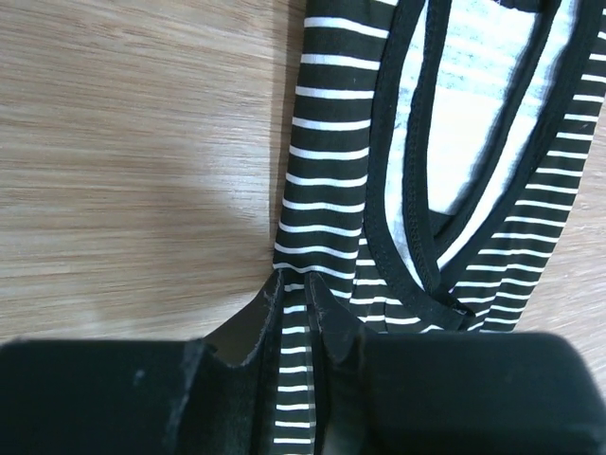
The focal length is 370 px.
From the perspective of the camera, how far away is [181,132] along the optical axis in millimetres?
111

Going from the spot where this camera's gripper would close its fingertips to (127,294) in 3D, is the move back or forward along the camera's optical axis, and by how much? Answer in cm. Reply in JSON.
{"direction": "back", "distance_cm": 2.8}

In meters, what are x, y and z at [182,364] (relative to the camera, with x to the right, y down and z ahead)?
(-0.011, 0.012, 0.032)

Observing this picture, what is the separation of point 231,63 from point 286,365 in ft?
0.425

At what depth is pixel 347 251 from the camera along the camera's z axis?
15.1 cm

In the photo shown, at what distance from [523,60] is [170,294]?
0.176 m

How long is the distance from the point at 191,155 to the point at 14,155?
0.146 ft

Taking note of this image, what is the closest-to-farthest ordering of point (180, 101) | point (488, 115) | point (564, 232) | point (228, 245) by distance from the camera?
point (180, 101) < point (228, 245) < point (488, 115) < point (564, 232)

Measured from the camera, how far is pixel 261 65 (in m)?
0.115

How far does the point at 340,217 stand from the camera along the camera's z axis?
144mm

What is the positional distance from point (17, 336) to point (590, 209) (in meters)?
0.329

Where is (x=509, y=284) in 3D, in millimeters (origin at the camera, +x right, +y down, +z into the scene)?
(125, 33, 224)

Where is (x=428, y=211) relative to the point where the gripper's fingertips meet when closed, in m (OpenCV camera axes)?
(0.060, -0.026, 0.019)

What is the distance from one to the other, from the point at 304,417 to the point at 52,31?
0.185 metres

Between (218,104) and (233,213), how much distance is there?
3.6 cm

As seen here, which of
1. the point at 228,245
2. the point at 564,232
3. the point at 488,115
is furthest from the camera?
the point at 564,232

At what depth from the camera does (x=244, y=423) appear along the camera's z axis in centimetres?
5.7

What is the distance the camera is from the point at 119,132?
103 mm

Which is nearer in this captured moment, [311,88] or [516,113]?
[311,88]

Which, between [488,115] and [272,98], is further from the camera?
[488,115]

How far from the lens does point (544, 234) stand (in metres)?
0.208

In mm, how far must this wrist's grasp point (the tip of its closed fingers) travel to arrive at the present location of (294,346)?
40

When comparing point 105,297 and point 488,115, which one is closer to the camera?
point 105,297

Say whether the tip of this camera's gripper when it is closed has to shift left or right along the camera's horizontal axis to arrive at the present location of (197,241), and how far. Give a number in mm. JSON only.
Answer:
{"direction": "left", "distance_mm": 33}

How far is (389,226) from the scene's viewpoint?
163mm

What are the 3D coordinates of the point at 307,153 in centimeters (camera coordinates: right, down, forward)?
(0.1, -2.6, 12.9)

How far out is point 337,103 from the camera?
0.124 metres
